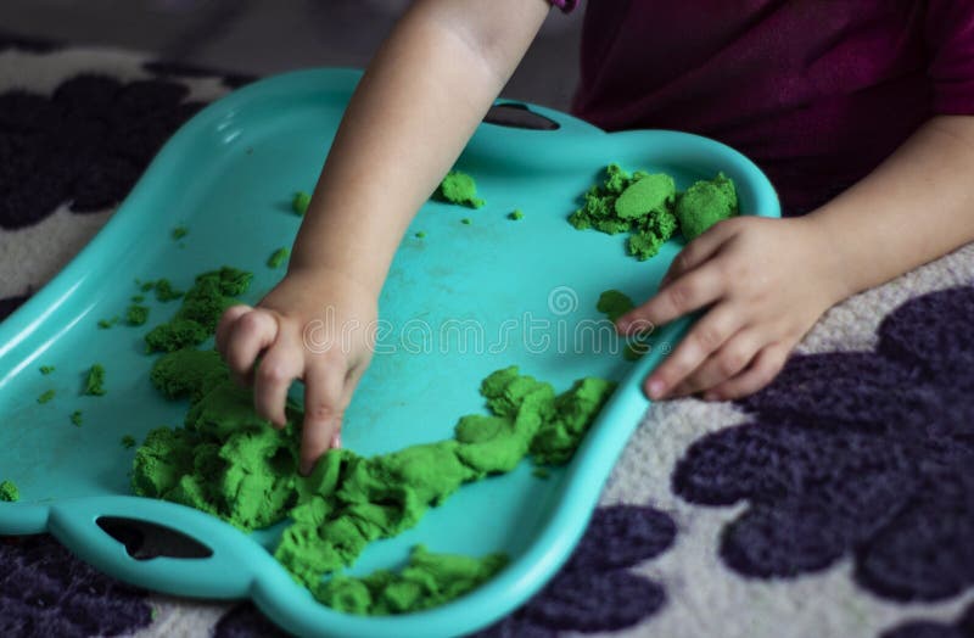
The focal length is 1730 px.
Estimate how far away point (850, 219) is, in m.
0.818
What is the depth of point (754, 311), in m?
0.785
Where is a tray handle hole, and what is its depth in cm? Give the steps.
Location: (151, 539)
Endpoints: (95, 521), (212, 554)
Apparent size = sqrt((212 - 95)^2 + (554 - 521)^2) = 122 px
Physical size ≈ 5.5 cm
Depth = focal length * physical size / apparent size = 1730 * 5.5 / 122 = 78.0 cm
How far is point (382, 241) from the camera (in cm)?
82.1
